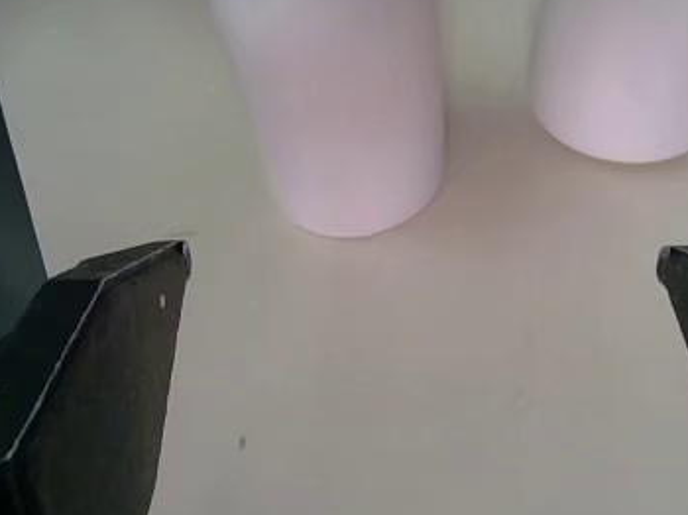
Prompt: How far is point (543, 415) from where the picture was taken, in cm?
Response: 25.7

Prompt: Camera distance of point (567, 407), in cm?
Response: 25.8

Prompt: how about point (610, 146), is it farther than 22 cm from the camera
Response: yes

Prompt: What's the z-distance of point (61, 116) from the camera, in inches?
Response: 14.5

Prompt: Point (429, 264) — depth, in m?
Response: 0.297

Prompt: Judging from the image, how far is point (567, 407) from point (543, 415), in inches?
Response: 0.3

